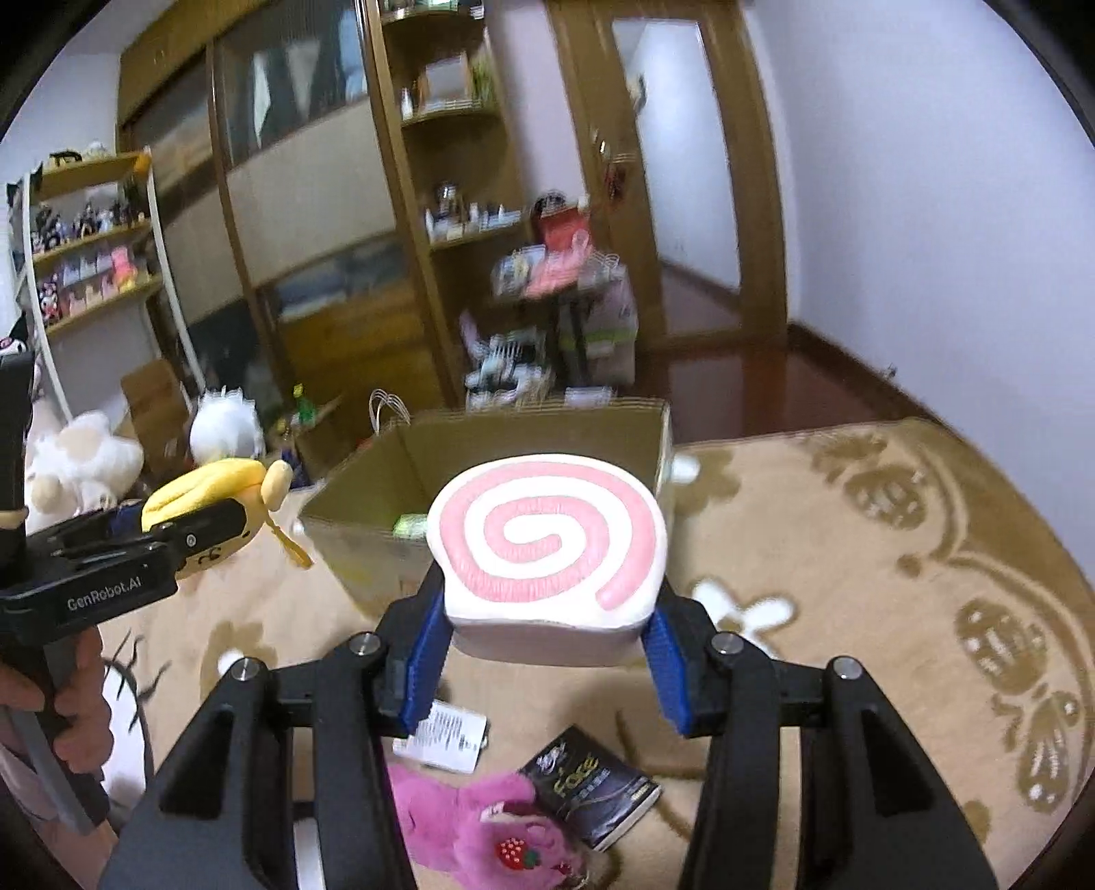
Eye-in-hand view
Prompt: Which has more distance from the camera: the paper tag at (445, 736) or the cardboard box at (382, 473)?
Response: The cardboard box, I'd say.

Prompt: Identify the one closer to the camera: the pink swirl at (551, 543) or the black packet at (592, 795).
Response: The pink swirl is nearer.

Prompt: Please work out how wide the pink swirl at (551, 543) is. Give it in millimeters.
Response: My estimate is 63mm.

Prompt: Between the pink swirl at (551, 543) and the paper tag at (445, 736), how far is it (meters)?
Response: I get 0.180m.

